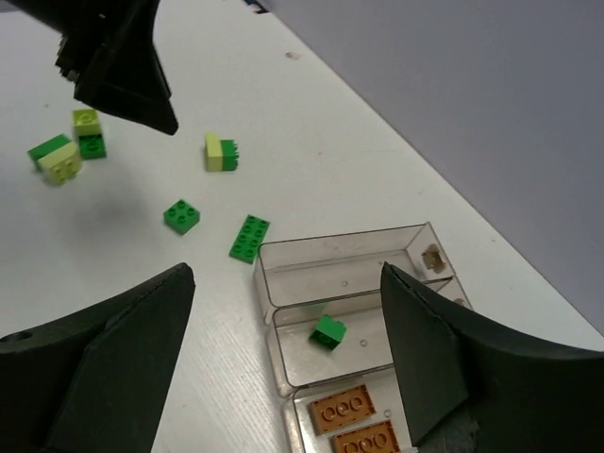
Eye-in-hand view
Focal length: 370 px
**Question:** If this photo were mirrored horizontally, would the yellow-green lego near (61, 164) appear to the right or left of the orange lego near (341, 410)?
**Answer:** right

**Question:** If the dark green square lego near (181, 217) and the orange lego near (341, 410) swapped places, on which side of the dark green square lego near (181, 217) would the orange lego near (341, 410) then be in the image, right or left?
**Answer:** left

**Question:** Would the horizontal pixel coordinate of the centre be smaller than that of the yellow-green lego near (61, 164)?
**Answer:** no

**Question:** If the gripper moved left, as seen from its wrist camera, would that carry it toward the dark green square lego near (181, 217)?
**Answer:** yes

